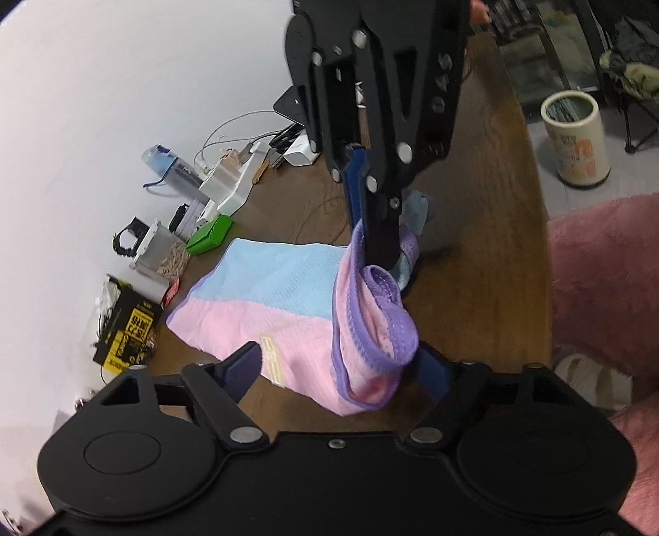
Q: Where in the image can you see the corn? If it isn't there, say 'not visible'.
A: not visible
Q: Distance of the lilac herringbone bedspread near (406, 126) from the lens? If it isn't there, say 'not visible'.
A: not visible
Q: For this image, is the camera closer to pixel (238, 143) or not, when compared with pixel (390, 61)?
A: no
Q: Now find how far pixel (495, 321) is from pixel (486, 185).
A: 9.4 cm
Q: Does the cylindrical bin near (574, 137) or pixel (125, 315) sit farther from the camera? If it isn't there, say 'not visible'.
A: the cylindrical bin near (574, 137)
